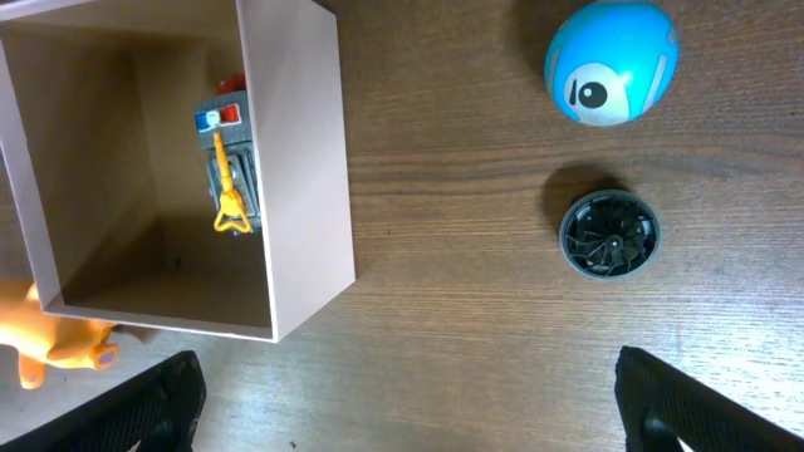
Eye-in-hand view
**Question:** How should I move, left or right, to get my gripper in line with the gripped orange toy near 54,340?
**Answer:** Left

**Question:** What's the remaining forward stroke to the gripped orange toy near 54,340, in centimetres?
**Answer:** 19.6 cm

